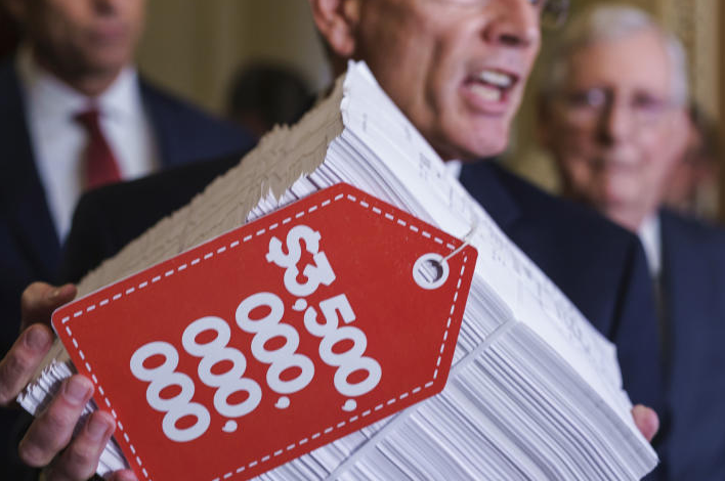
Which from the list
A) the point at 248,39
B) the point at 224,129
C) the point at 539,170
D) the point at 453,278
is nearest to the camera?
the point at 453,278

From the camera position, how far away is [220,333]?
799 mm

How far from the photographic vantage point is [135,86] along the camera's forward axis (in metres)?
2.15

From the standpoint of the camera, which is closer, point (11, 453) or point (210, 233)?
point (210, 233)

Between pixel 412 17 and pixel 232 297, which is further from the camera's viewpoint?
pixel 412 17

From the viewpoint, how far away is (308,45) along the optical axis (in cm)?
530

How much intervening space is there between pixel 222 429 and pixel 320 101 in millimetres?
424

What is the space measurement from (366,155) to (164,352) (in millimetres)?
216

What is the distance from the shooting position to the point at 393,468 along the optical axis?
0.85 metres

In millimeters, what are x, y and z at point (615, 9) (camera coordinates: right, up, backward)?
(603, 550, -2461)

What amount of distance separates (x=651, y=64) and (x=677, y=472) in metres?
0.93

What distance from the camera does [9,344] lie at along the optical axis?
174 cm

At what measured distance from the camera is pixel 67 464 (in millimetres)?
839

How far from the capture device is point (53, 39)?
6.70 ft

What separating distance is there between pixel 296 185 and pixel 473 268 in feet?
0.48

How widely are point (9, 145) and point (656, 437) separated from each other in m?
1.27

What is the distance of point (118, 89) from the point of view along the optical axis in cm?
209

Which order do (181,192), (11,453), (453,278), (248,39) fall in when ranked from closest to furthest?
(453,278) → (181,192) → (11,453) → (248,39)

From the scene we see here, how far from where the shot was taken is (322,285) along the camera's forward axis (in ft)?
2.59

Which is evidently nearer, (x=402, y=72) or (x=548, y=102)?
(x=402, y=72)

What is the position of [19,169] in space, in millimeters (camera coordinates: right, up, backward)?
(-619, 129, -1907)

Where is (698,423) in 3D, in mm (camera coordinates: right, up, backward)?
(671, -365, -2055)

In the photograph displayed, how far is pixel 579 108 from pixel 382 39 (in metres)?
1.27
